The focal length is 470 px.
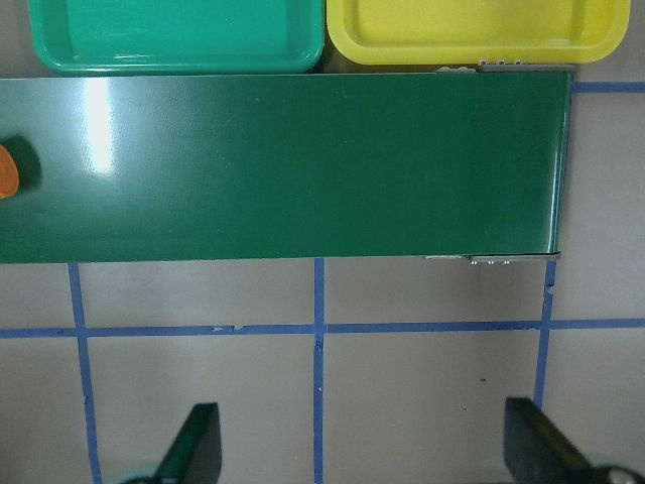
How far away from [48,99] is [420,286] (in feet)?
1.228

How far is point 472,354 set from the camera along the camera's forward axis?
50.1cm

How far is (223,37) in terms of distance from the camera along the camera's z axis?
0.428m

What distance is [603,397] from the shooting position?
0.516m

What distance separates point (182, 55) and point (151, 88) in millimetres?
73

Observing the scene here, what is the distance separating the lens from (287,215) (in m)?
0.393

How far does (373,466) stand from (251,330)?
21.0 cm

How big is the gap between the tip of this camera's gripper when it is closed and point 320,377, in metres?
0.353

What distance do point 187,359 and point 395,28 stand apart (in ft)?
1.271

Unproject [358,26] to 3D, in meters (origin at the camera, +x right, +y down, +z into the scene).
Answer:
(0.031, -0.197, 0.428)

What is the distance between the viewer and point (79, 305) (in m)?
0.479

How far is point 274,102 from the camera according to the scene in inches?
14.84

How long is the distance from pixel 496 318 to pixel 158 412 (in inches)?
14.77

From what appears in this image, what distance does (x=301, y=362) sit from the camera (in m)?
0.498

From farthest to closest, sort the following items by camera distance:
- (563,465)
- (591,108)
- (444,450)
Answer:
1. (444,450)
2. (591,108)
3. (563,465)

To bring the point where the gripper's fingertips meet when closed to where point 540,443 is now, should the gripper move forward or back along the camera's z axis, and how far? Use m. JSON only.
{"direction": "back", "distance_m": 0.040}

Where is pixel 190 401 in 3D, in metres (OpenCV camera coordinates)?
(-0.144, 0.172, 0.505)

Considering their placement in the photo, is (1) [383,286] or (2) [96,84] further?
(1) [383,286]

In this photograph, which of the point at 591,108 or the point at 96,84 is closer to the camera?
the point at 96,84

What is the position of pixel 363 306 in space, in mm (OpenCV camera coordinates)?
(40, 66, 486)

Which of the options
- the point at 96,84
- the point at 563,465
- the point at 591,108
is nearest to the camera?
the point at 563,465

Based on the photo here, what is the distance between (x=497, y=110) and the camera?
38.1cm

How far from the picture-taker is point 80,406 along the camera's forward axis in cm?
50.4

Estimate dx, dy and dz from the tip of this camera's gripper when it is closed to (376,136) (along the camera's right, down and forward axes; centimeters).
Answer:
(3.1, -14.4, 22.3)

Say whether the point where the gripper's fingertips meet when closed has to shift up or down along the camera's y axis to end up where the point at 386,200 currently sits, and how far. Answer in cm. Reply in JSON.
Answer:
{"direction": "up", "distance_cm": 9.3}

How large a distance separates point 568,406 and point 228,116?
1.544 ft
